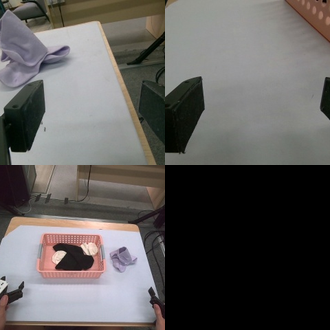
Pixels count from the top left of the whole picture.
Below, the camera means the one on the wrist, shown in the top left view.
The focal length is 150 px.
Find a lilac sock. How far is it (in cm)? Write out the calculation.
Location: (24, 56)
Opposite edges: (5, 84), (34, 35)
Apparent size = √((34 − 5)² + (84 − 35)²) = 57 px
Actual size ≈ 9.2 cm
Distance = focal length × actual size ÷ apparent size = 150 × 9.2 ÷ 57 = 24.2 cm
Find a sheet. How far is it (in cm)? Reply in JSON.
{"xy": [79, 100], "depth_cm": 18.7}
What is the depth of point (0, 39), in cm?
25.0
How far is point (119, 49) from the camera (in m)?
1.747
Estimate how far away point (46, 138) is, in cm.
15.2
